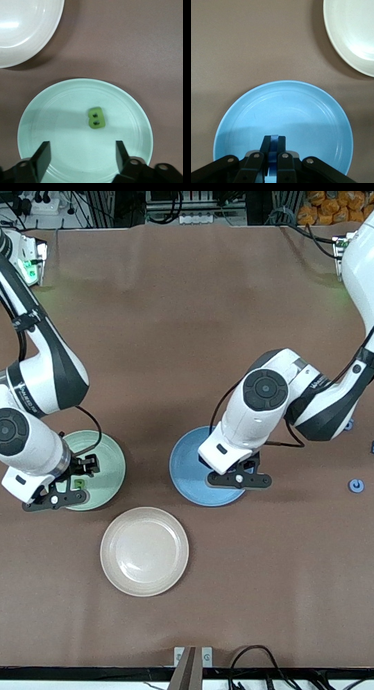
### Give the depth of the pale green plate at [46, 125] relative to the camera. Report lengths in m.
0.229 m

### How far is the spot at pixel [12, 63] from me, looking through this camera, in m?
0.201 m

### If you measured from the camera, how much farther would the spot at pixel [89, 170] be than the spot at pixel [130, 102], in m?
0.041 m

